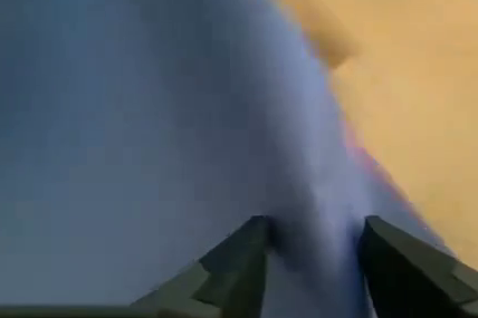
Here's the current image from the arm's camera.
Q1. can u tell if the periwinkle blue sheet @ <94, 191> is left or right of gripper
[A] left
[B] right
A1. A

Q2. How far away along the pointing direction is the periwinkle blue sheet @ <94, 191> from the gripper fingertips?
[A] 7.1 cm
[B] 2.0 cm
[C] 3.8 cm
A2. C

